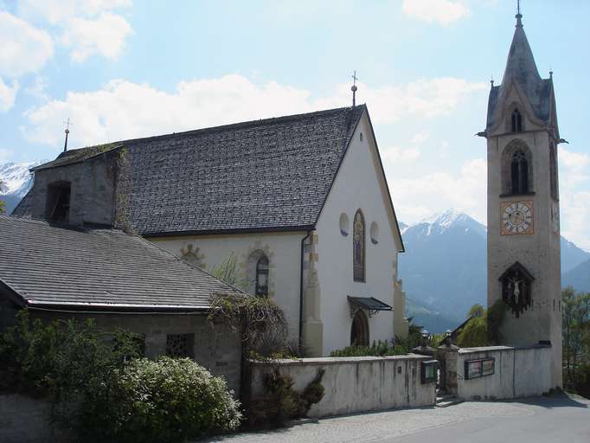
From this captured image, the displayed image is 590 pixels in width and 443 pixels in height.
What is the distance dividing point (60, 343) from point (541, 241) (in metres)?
31.7

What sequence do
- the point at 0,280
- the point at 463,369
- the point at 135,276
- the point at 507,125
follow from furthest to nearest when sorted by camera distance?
the point at 507,125
the point at 463,369
the point at 135,276
the point at 0,280

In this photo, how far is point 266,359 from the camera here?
15.5 metres

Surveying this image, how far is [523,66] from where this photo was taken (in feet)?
137

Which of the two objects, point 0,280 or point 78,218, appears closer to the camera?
point 0,280

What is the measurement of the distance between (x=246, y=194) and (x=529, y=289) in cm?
1909

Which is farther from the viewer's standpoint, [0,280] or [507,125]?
[507,125]

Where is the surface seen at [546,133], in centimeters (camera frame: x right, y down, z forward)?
(1417, -495, 3906)

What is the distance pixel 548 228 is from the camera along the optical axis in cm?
3800

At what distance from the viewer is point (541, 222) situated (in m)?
38.1

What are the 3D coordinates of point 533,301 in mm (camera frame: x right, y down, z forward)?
(12859, 4318, 37375)

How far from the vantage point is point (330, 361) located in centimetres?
1684

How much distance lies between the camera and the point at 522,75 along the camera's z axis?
41.3 metres

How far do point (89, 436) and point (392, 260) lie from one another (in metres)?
20.0

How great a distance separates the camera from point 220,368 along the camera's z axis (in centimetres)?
1493

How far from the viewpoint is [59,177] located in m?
20.3

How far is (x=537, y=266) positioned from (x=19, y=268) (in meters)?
31.1

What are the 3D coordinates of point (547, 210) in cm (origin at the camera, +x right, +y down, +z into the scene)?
(1390, -60, 3819)

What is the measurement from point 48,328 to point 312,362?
22.7ft

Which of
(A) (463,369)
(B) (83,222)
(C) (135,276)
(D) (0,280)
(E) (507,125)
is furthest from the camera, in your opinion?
(E) (507,125)

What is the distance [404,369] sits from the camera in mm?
19844

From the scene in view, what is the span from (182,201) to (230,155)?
2882 millimetres

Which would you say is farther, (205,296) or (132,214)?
(132,214)
